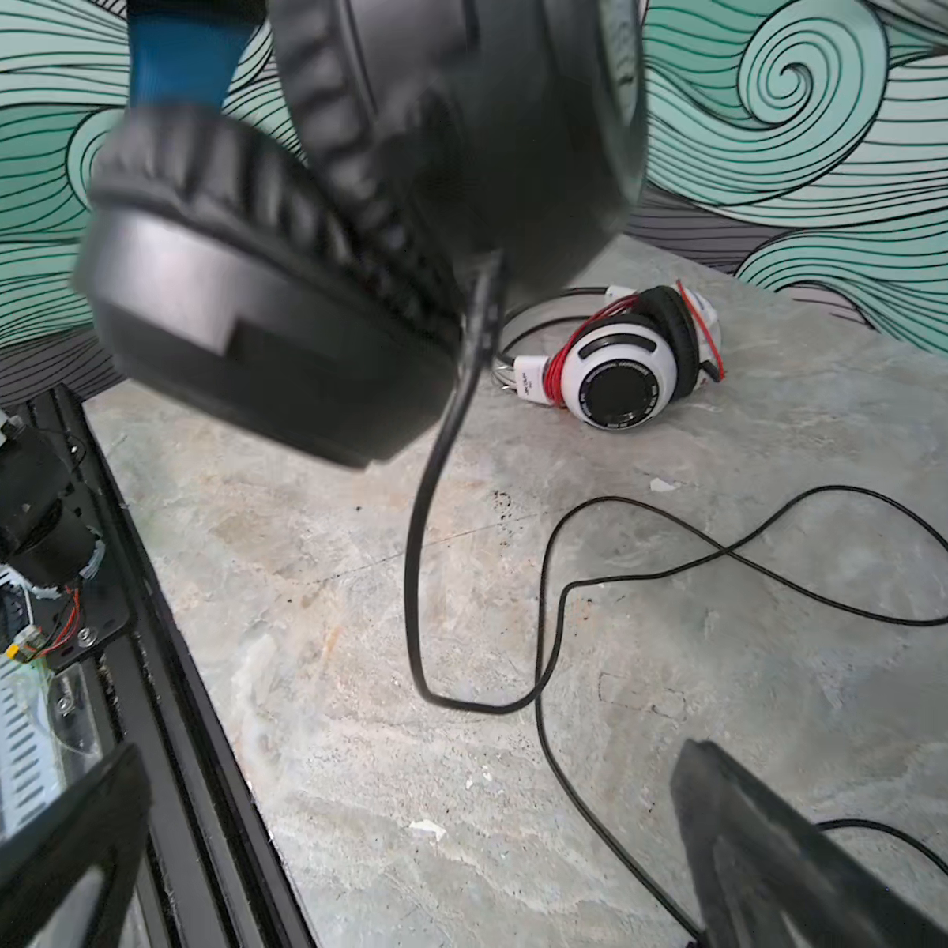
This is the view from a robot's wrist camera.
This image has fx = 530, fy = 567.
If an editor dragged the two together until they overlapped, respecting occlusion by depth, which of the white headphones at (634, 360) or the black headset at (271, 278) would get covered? The white headphones
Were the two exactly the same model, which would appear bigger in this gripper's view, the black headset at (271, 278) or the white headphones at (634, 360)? The black headset
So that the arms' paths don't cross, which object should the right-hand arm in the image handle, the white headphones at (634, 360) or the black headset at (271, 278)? The white headphones
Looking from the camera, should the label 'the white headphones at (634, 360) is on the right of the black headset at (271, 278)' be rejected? No
